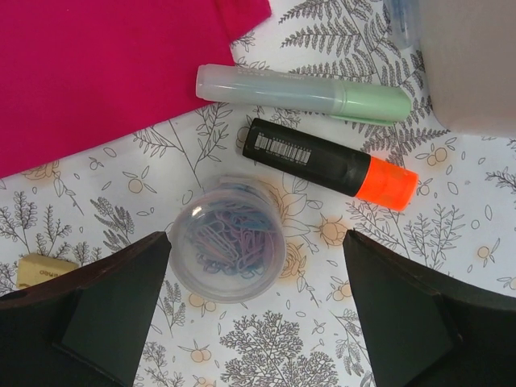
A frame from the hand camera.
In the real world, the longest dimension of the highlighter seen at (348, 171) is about 10 centimeters.
